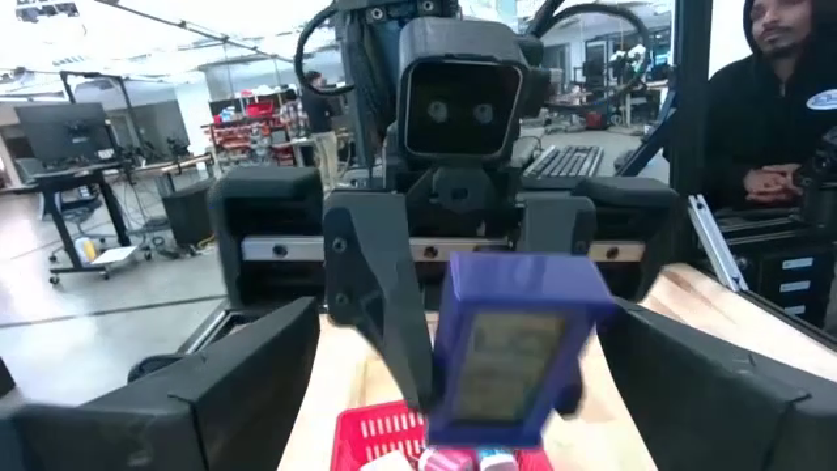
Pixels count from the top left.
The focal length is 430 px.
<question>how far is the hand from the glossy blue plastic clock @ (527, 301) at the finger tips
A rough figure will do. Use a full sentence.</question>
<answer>The separation between the fingertips and the glossy blue plastic clock @ (527, 301) measures 1 inch.</answer>
